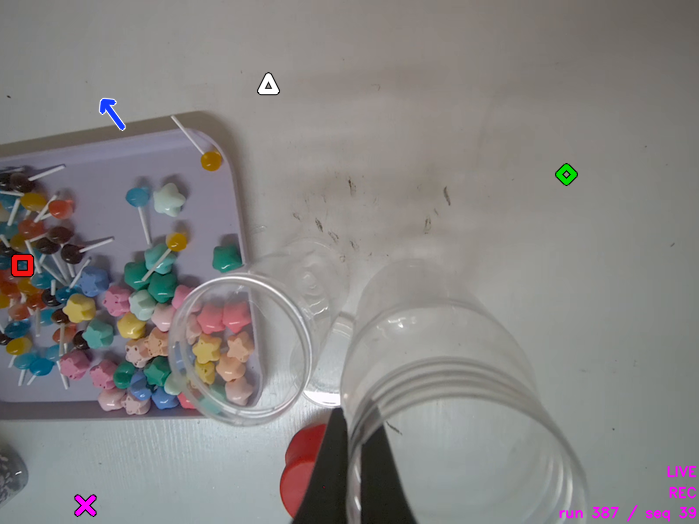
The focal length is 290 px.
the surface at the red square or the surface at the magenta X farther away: The surface at the magenta X.
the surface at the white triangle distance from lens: 8.6 inches.
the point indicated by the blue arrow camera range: 9.2 inches.
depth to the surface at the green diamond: 8.1 inches.
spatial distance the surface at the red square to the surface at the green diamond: 17.7 inches.
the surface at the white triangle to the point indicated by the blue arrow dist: 5.6 inches.
